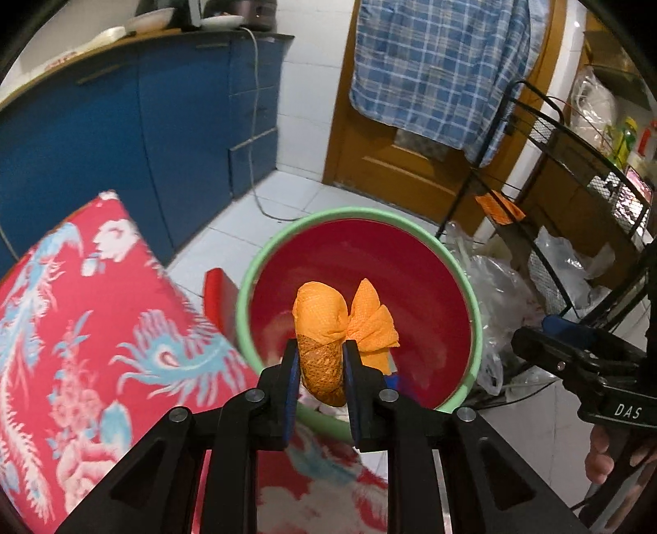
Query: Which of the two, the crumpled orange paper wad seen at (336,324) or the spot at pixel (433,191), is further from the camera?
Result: the spot at pixel (433,191)
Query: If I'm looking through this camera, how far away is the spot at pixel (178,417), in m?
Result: 0.061 m
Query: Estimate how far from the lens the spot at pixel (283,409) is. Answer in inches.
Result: 2.9 in
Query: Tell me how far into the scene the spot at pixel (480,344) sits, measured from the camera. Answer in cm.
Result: 20.5 cm
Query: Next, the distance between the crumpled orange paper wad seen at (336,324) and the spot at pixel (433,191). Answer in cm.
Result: 121.4 cm
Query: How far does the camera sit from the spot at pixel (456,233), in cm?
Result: 58.5 cm
